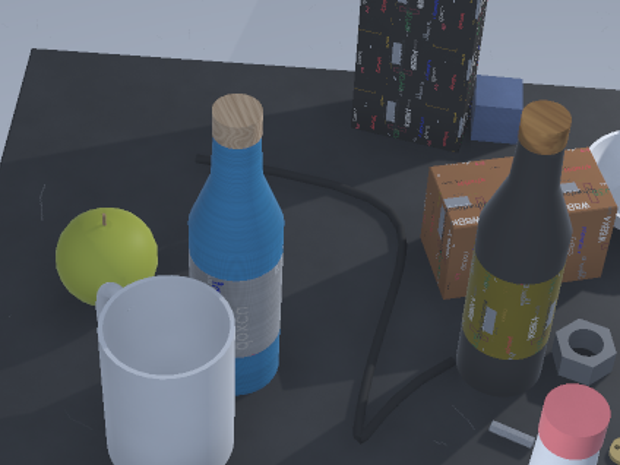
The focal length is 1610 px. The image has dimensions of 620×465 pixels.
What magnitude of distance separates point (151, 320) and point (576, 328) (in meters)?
0.300

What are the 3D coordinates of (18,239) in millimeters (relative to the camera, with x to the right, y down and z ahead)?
(-212, 5, 1183)

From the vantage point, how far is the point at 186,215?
3.959 ft

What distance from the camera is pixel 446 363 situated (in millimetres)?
1109

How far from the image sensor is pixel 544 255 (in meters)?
0.999

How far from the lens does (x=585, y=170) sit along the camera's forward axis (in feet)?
3.773

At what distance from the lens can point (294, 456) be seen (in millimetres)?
1057

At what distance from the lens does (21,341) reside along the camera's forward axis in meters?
1.117

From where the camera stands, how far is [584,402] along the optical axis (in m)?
0.715

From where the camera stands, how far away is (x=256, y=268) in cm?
100.4

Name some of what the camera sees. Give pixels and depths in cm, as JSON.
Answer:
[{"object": "block", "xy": [496, 108], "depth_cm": 125.2}, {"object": "bottle", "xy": [242, 239], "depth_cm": 98.7}]

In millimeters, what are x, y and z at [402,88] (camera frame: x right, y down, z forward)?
(71, -111, 1236)
